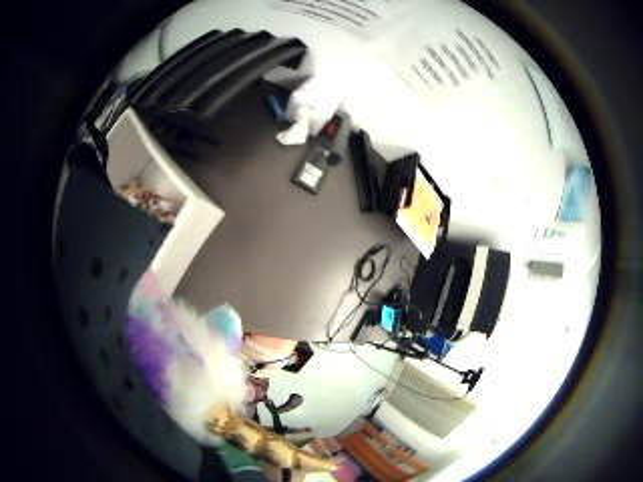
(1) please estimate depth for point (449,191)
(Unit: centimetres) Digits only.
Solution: 55.6
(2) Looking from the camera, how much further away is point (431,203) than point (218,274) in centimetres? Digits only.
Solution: 25.8
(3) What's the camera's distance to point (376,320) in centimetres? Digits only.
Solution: 56.4
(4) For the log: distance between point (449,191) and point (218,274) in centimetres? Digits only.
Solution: 90.4
